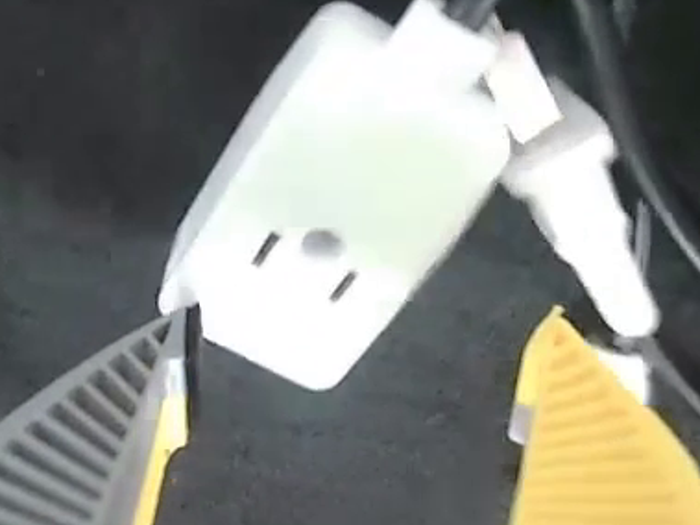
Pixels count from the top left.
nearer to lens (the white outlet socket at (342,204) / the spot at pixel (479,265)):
the white outlet socket at (342,204)
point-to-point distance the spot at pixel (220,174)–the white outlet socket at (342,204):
19 millimetres
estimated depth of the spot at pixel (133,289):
136 millimetres
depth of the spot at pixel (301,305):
118 millimetres
